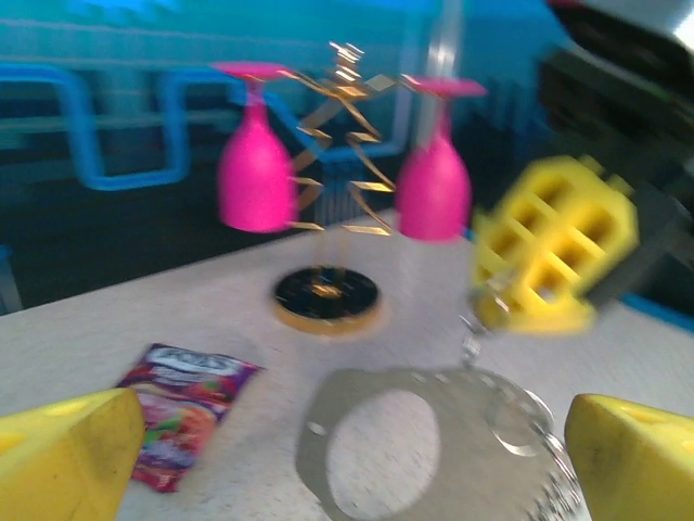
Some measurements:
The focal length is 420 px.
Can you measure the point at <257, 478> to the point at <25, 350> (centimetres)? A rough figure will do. 33 cm
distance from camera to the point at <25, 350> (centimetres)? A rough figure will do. 48 cm
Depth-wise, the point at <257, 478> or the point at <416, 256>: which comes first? the point at <257, 478>
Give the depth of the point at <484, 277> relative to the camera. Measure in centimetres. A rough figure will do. 16 cm
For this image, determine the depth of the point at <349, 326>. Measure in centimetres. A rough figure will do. 55 cm
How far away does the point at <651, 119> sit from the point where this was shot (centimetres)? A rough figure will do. 13 cm
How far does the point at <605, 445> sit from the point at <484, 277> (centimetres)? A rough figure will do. 8 cm
